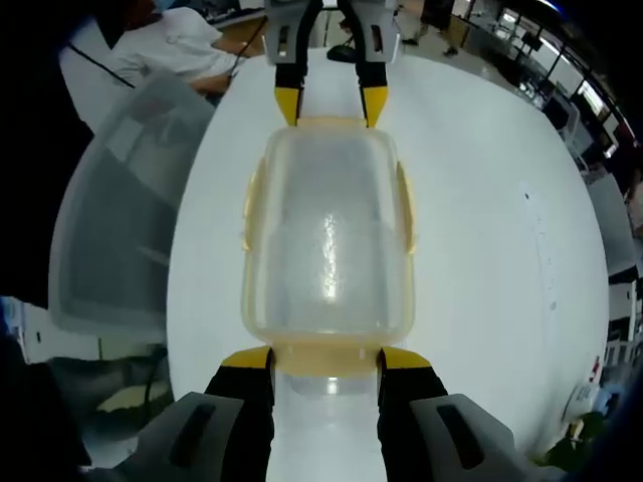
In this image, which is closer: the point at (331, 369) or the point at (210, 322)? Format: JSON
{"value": "point at (331, 369)"}
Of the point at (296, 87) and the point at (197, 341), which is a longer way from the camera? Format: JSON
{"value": "point at (197, 341)"}
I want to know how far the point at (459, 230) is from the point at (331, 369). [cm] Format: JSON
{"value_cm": 24}
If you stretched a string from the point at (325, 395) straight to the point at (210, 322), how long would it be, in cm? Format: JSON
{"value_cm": 16}
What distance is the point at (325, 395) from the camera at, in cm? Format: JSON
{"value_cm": 19}
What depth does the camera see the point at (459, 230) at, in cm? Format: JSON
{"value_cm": 24}
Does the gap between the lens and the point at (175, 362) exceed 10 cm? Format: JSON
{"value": true}
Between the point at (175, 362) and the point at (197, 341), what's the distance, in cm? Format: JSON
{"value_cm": 6}
